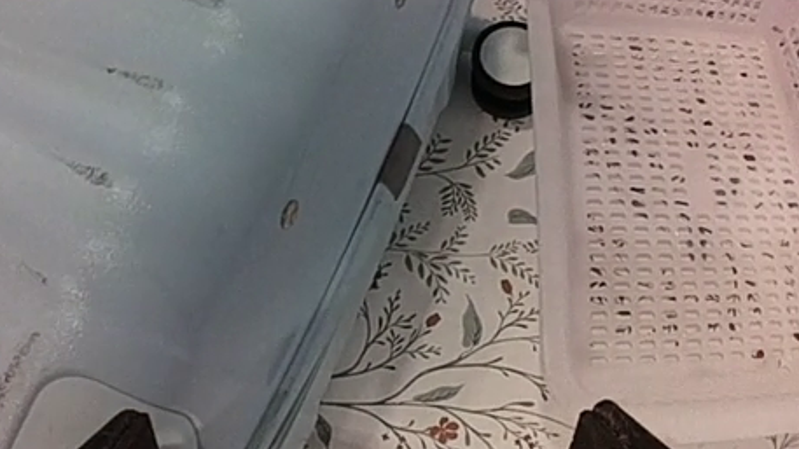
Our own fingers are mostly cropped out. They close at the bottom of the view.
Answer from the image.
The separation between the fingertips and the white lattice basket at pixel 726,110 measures 16.6 in.
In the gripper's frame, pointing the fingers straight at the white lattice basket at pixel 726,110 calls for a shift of 11.2 in right and 2.5 in down.
